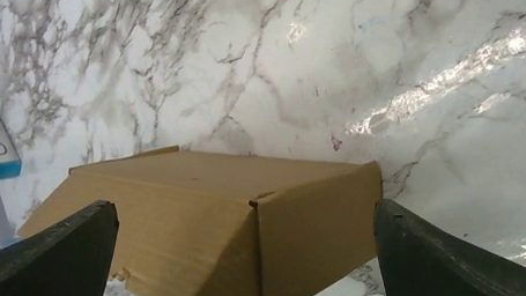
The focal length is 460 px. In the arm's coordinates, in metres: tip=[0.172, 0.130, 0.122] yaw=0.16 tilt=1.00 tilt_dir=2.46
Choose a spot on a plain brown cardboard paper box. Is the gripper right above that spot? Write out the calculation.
Plain brown cardboard paper box: pixel (227, 237)
Where the gripper would land: (412, 160)
Offset right in the picture ≈ -0.018 m
Offset up in the picture ≈ -0.016 m
Picture right, in the arm's axes = (cos(yaw), sin(yaw)) = (cos(0.16), sin(0.16)) = (0.987, 0.159)
Picture up, in the arm's axes = (-sin(yaw), cos(yaw)) = (-0.159, 0.987)
Move = offset right × picture right + offset up × picture up = -0.018 × (0.987, 0.159) + (-0.016) × (-0.159, 0.987) = (-0.015, -0.019) m
New position = tip + move = (0.172, 0.130) + (-0.015, -0.019) = (0.157, 0.111) m
Distance to move = √((-0.015)² + (-0.019)²) = 0.024 m
Lined up (within 0.02 m)? 0.024 ≥ 0.02, so no
